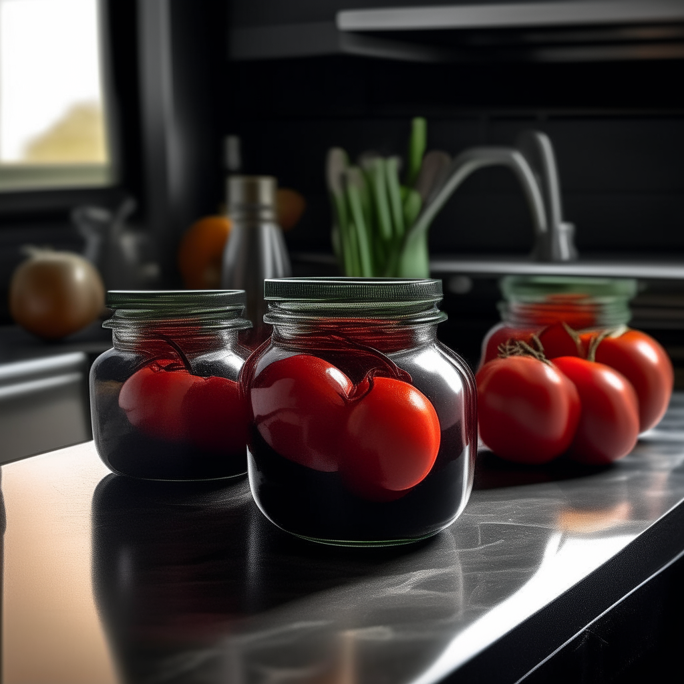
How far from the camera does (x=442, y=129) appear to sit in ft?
8.07

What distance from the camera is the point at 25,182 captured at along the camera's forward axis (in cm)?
212

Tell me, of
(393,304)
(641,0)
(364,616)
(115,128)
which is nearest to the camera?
(364,616)

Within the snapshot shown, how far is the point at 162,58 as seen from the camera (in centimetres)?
233

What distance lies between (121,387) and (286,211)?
1.82m

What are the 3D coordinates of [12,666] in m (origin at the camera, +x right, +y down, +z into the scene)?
(-0.16, 0.15, 0.45)

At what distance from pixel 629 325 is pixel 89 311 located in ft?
3.50

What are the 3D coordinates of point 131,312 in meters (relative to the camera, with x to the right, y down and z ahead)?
(-0.16, -0.02, 0.72)

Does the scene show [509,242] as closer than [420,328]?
No

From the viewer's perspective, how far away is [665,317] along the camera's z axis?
70.7 inches

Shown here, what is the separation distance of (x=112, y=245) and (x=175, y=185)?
0.25 m

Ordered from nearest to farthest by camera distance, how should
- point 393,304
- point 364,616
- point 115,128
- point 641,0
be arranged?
point 364,616, point 393,304, point 641,0, point 115,128

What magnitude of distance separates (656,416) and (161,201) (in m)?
1.68

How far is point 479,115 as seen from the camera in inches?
95.3

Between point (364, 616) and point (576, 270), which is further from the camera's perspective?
point (576, 270)

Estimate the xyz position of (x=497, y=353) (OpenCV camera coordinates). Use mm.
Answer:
(155, 11, 954)

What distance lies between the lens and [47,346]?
5.98ft

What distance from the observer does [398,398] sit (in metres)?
0.57

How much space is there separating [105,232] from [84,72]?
1.23ft

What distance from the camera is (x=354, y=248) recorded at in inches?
72.6

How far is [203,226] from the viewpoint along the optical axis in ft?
7.18

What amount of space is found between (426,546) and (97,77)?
1.91m

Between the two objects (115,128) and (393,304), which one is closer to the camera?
(393,304)
